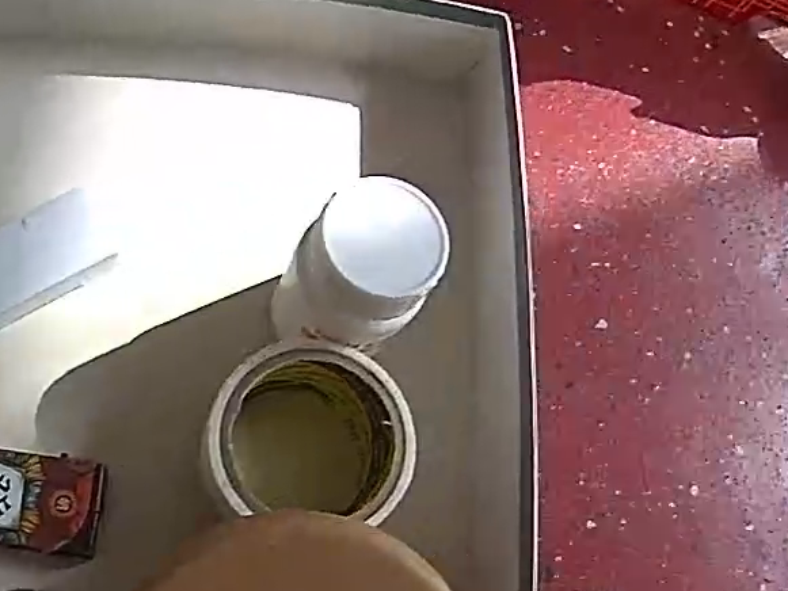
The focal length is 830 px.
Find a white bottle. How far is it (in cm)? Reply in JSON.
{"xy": [368, 259], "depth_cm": 17.2}
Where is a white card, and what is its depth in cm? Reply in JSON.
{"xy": [22, 286], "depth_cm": 20.7}
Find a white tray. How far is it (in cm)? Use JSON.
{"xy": [503, 340], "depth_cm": 21.4}
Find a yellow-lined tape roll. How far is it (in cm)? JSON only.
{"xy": [313, 431], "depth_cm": 21.9}
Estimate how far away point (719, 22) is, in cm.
29.0
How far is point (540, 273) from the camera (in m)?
0.247
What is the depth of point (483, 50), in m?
0.236
